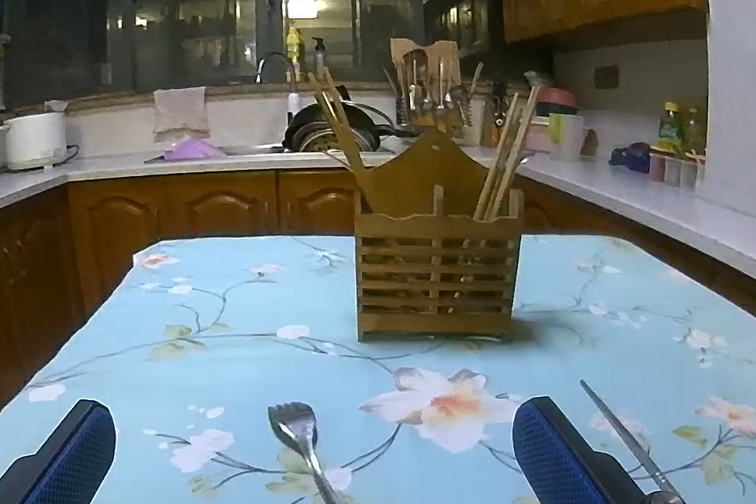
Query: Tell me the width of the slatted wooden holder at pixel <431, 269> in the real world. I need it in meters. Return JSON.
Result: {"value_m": 0.144}
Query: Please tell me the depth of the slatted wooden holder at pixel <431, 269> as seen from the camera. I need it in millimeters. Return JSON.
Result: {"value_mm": 408}
